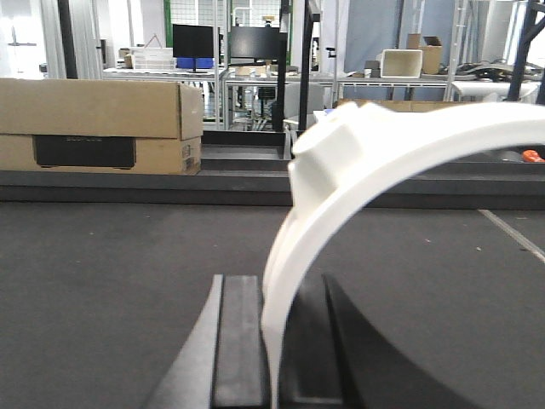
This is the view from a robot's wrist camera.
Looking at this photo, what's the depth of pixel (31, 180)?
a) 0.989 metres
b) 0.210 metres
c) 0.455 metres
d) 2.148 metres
a) 0.989 metres
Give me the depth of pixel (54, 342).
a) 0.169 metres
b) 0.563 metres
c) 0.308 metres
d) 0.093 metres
b) 0.563 metres
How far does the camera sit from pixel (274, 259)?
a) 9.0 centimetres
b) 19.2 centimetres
a) 9.0 centimetres
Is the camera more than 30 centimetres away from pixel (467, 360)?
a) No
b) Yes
b) Yes
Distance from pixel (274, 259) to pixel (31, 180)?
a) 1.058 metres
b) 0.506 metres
a) 1.058 metres
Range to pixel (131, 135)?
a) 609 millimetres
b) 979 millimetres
b) 979 millimetres
